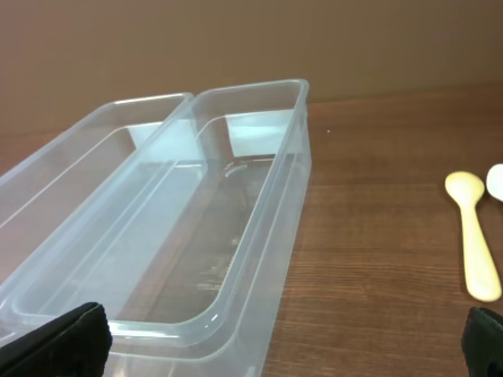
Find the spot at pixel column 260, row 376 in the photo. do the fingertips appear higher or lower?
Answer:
higher
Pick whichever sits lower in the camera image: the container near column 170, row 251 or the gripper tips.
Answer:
the gripper tips
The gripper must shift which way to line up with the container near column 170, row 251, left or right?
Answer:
left
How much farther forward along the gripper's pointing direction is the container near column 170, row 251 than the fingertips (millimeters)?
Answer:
228
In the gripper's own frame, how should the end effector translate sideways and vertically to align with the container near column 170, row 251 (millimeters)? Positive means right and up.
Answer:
(-115, -134)
